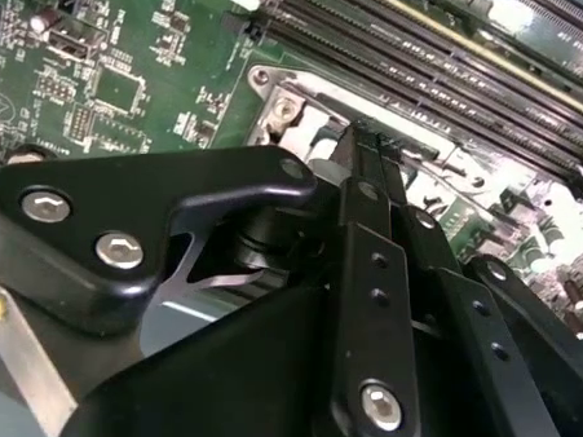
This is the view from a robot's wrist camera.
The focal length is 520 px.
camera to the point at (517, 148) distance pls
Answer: The depth of the point at (517, 148) is 185 millimeters.
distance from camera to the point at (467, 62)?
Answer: In camera coordinates, the point at (467, 62) has a depth of 169 millimeters.
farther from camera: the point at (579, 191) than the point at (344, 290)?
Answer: Yes.
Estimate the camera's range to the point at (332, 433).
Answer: The picture puts the point at (332, 433) at a depth of 61 millimeters.
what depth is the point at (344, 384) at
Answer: The point at (344, 384) sits 64 millimeters from the camera.
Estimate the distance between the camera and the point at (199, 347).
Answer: The point at (199, 347) has a depth from the camera of 70 millimeters.
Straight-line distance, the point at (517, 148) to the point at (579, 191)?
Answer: The segment joining the point at (517, 148) and the point at (579, 191) has a length of 29 millimeters.
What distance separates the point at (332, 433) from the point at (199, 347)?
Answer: The distance of the point at (332, 433) from the point at (199, 347) is about 21 millimeters.
